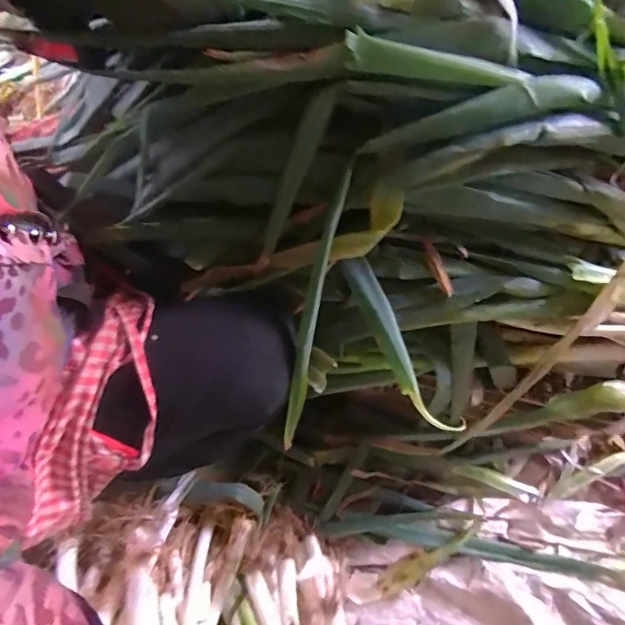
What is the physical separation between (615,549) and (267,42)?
90.8 centimetres

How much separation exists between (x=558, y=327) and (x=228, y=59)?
494mm

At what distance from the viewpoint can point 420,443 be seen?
659 mm

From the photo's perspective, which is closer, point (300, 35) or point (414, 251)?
point (300, 35)

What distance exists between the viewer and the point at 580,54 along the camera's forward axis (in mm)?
379

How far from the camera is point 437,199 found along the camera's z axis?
0.43 metres

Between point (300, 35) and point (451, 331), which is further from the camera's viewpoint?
point (451, 331)

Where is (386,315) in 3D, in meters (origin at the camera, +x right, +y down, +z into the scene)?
(0.083, 0.003, 0.455)

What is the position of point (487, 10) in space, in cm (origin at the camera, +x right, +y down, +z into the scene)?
(15.0, -25.8, 34.7)

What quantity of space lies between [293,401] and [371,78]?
32.9 cm

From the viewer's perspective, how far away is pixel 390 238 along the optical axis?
1.568 ft

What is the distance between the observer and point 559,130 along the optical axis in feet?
1.25

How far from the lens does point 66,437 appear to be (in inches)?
15.60

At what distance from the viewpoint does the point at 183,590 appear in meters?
0.59

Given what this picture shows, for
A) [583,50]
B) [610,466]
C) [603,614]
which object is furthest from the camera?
[610,466]

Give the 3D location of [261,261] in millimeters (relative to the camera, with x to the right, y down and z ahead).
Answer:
(-57, -57, 456)

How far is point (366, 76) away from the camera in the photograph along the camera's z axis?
0.34m

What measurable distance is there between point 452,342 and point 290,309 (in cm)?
21.8

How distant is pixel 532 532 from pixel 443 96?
73.1 centimetres

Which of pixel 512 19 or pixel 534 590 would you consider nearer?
pixel 512 19

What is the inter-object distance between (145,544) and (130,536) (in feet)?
0.08

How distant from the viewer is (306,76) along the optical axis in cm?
34.4

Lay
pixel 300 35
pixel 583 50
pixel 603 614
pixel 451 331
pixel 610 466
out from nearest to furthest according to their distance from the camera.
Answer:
1. pixel 300 35
2. pixel 583 50
3. pixel 451 331
4. pixel 603 614
5. pixel 610 466
